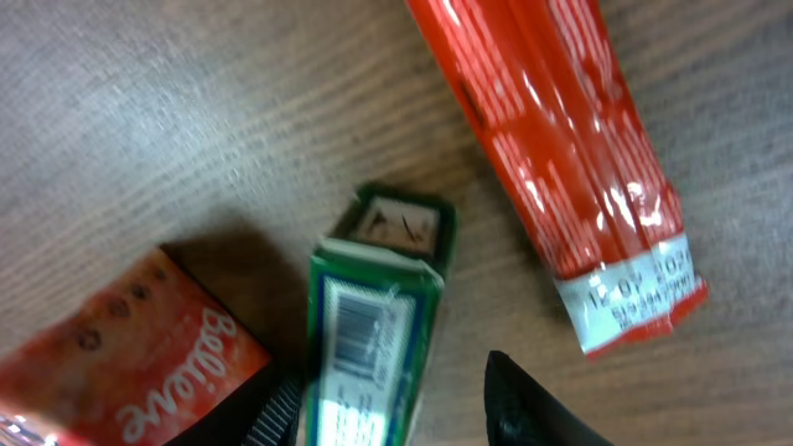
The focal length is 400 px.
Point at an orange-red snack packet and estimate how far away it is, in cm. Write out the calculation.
Pixel: (524, 55)
Edges: (503, 184), (637, 116)
Span in pixels = √((637 − 503)² + (184 − 116)²) = 150 px
Physical span ≈ 2.9 cm
Depth = focal length × physical span ÷ span in pixels = 400 × 2.9 ÷ 150 = 7.7 cm
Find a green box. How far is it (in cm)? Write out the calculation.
Pixel: (381, 259)
Edges: (309, 305), (432, 335)
Span in pixels = √((432 − 309)² + (335 − 305)²) = 127 px
Physical span ≈ 2.6 cm
Depth = focal length × physical span ÷ span in pixels = 400 × 2.6 ÷ 127 = 8.2 cm
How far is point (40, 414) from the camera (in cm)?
8.2
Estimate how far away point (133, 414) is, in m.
0.09
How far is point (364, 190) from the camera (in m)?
0.10
